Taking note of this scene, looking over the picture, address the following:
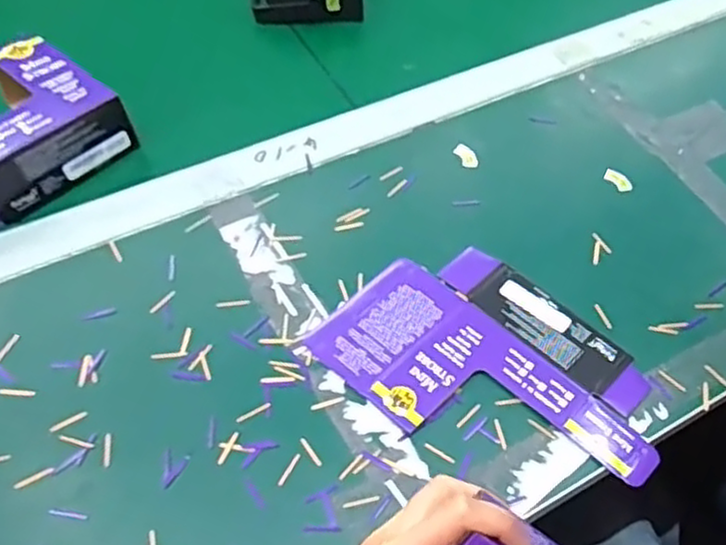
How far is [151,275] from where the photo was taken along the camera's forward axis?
1.645ft

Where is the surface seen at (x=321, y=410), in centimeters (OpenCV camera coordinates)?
(-2.3, 8.3, 43.4)

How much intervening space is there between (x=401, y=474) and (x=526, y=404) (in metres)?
0.087

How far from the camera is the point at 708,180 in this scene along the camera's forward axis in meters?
0.527

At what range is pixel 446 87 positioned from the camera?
598 mm

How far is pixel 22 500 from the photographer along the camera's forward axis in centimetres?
41.2

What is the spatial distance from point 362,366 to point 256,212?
0.145 m

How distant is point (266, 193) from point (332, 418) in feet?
0.600

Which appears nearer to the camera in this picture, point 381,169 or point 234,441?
point 234,441

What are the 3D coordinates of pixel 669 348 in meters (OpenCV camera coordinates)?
(0.200, 0.049, 0.445)

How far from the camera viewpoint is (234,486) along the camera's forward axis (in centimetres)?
40.8

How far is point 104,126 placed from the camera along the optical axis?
0.554 m

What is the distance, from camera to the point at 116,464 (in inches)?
16.55

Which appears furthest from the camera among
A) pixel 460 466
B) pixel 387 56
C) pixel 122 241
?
pixel 387 56

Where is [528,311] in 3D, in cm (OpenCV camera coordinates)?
(10.9, 2.6, 46.5)

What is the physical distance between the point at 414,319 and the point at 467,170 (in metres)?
0.139

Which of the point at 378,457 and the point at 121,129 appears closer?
the point at 378,457

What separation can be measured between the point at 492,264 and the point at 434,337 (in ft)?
0.235

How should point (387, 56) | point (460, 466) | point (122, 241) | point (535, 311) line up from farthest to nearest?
point (387, 56) > point (122, 241) > point (535, 311) > point (460, 466)

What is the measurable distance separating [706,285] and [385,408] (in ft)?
0.778

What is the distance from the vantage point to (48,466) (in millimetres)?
423

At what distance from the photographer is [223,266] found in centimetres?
50.1
